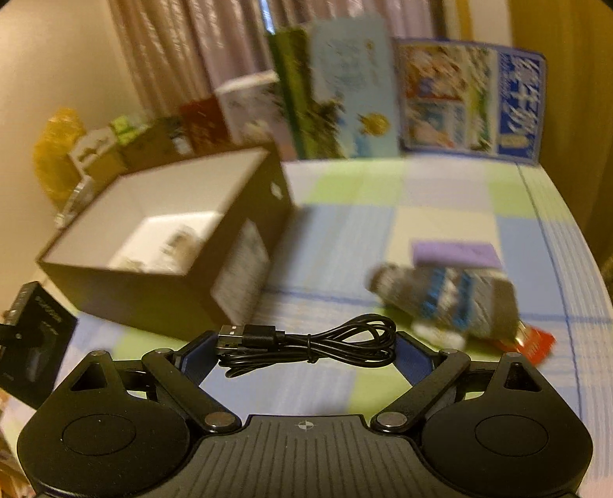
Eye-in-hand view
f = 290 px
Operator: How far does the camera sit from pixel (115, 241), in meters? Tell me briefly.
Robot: The estimated depth of pixel (115, 241) from the camera is 0.470 m.
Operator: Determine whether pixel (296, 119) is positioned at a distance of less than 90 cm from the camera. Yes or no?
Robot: yes
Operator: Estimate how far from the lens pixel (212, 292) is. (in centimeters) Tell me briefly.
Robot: The distance from the camera to pixel (212, 292) is 23.9 cm.
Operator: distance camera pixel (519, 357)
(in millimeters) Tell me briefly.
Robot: Measured from the camera, pixel (519, 357) is 72 mm away.
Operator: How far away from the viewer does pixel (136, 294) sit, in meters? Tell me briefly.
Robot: The camera sees pixel (136, 294) at a depth of 0.248 m.
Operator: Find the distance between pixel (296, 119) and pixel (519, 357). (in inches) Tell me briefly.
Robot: The estimated distance from pixel (519, 357) to pixel (296, 119) is 20.8 in.
